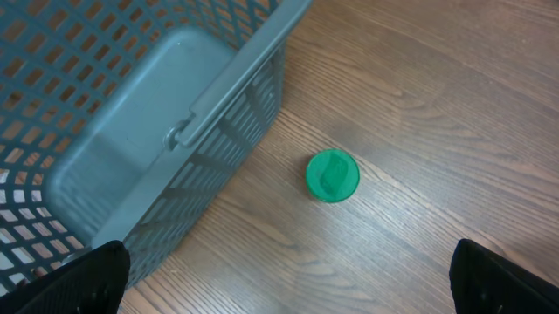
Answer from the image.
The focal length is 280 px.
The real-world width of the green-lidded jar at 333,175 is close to 2.6 inches.
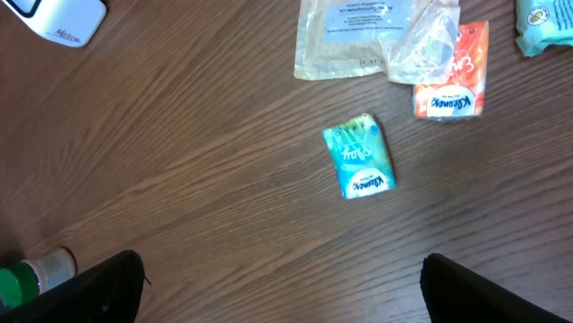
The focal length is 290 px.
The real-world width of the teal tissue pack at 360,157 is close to 2.0 inches.
